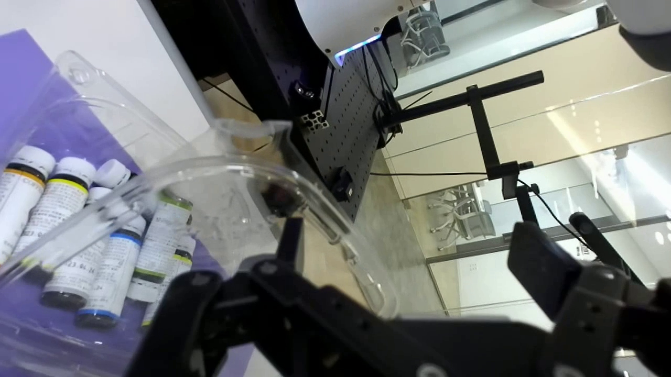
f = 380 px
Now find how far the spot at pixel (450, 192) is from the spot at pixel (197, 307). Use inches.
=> I'd say 190.9 in.
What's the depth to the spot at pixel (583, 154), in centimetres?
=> That's 370.0 cm.
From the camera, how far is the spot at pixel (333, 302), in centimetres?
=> Around 9.3 cm.
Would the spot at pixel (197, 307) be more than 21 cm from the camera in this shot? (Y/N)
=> N
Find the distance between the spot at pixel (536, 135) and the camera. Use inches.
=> Around 146.4 in.
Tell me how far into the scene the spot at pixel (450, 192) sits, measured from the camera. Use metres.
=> Roughly 4.734 m.
